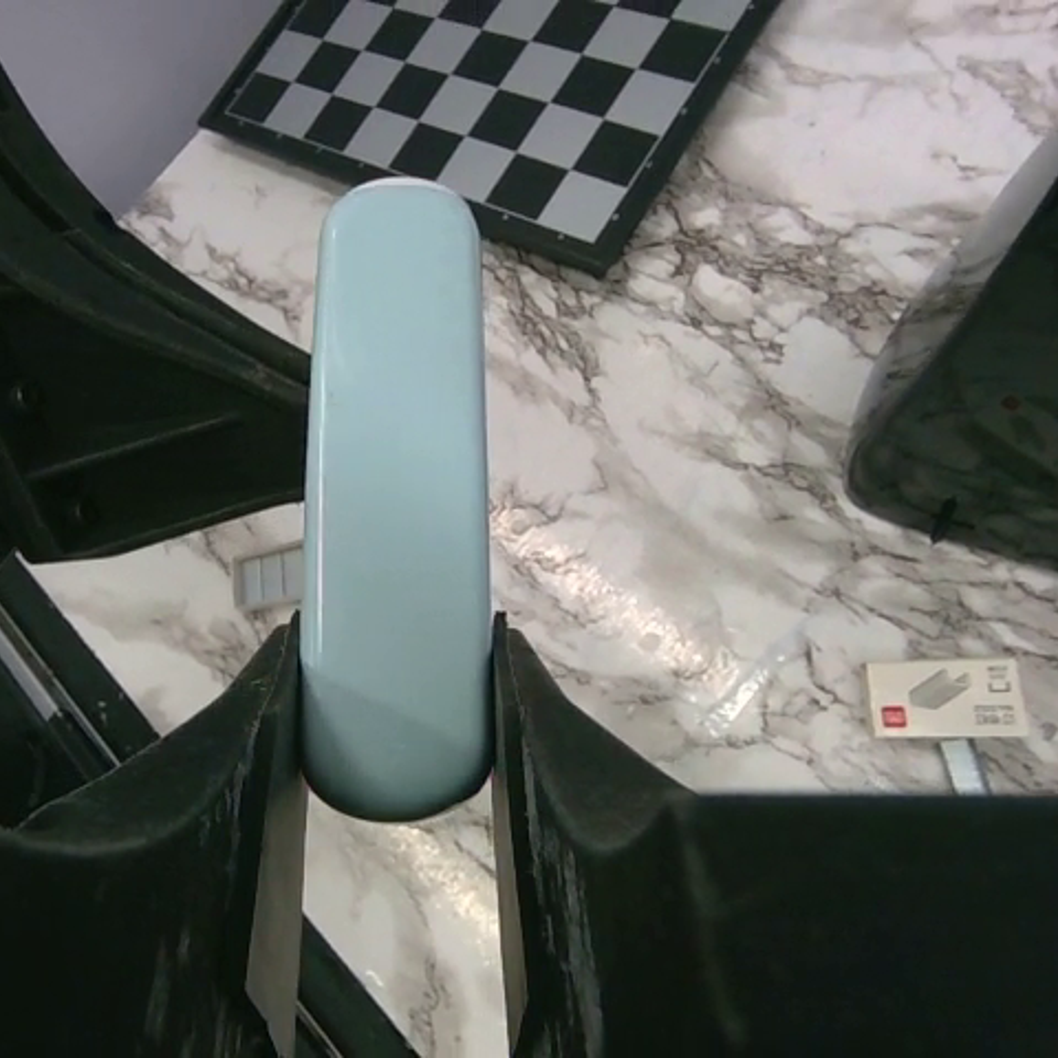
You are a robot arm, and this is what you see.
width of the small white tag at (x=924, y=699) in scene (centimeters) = 3.0
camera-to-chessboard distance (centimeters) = 48.4
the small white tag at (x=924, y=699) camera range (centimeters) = 34.1
